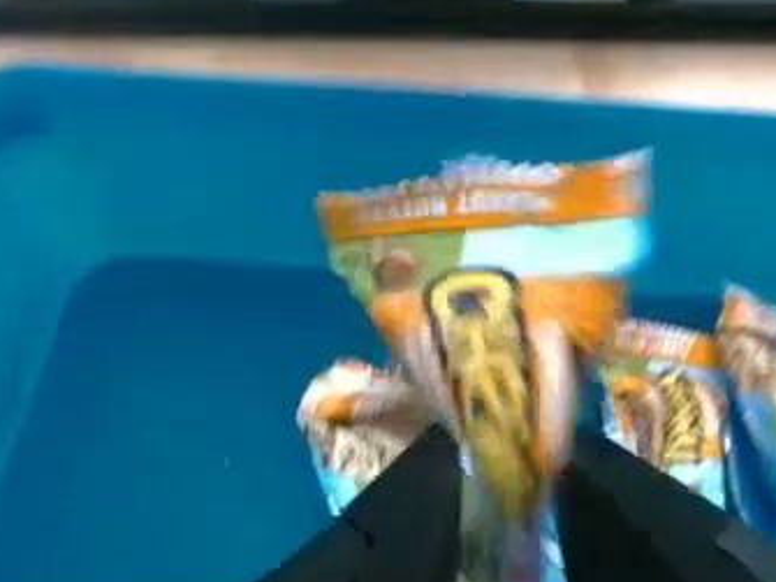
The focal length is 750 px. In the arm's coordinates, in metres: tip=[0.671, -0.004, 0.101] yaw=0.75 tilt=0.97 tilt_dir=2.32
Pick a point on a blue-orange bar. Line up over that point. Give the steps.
Blue-orange bar: at (489, 374)
Where the gripper would land: (506, 449)
Offset right in the image ~ -0.003 m
Offset up in the image ~ 0.007 m
Image right, in the arm's axes = (cos(yaw), sin(yaw)) = (cos(0.75), sin(0.75)) = (0.732, 0.682)
Image up, in the arm's axes = (-sin(yaw), cos(yaw)) = (-0.682, 0.732)
Move = offset right * image right + offset up * image up = -0.003 * (0.732, 0.682) + 0.007 * (-0.682, 0.732) = (-0.007, 0.003) m
New position = tip + move = (0.671, -0.004) + (-0.007, 0.003) = (0.664, -0.001) m
Distance to move = sqrt((-0.007)**2 + 0.003**2) = 0.008 m
Already lined up (within 0.02 m)? 0.008 < 0.02, so yes
